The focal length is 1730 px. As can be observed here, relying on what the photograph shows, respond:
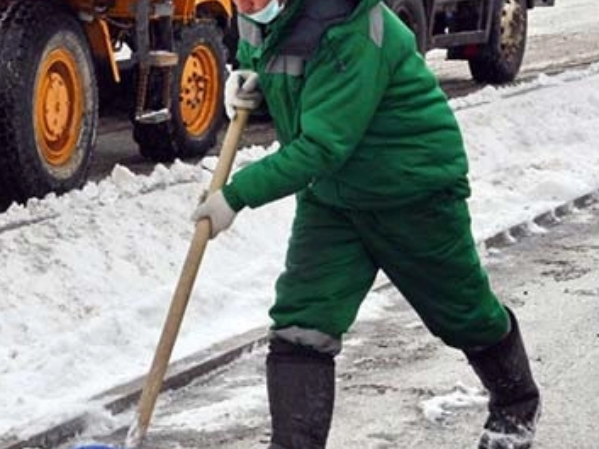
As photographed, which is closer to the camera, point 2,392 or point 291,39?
point 291,39

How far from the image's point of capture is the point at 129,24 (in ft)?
30.5

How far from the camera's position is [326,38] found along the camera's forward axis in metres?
4.54

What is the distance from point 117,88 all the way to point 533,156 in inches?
104

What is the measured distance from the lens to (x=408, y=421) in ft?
18.2

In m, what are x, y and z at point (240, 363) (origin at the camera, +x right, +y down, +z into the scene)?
(-0.21, 0.50, 6.21)

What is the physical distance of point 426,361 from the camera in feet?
20.5

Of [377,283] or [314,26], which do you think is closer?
[314,26]

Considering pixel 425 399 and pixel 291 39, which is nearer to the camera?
pixel 291 39

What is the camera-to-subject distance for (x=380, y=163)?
4682 mm

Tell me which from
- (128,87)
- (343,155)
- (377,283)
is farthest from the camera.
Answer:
(128,87)

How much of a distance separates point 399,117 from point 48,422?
1464 millimetres

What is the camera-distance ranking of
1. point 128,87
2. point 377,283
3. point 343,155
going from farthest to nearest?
point 128,87, point 377,283, point 343,155

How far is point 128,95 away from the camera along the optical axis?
10034 mm

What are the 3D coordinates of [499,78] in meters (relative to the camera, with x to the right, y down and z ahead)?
(1.73, -1.27, 15.31)

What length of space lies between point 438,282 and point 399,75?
60 cm

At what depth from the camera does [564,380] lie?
609cm

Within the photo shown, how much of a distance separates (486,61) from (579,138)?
3.60 m

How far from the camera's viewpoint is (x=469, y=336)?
16.5 ft

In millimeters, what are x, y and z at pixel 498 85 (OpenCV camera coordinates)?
(1705, -1202, 15213)

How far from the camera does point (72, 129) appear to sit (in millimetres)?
8748

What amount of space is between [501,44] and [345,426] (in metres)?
10.1

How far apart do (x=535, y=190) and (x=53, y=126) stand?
2691 mm
